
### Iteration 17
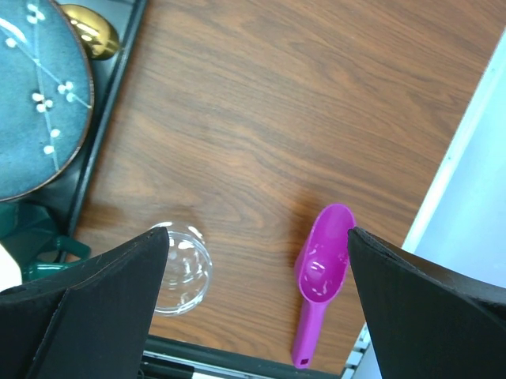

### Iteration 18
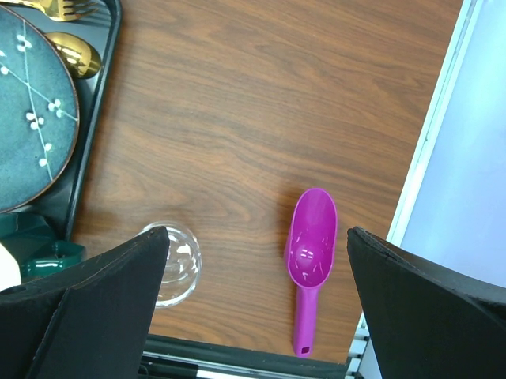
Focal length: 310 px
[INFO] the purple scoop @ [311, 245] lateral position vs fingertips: Right 66 millimeters.
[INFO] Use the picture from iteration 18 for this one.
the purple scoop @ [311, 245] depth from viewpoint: 391 millimeters.
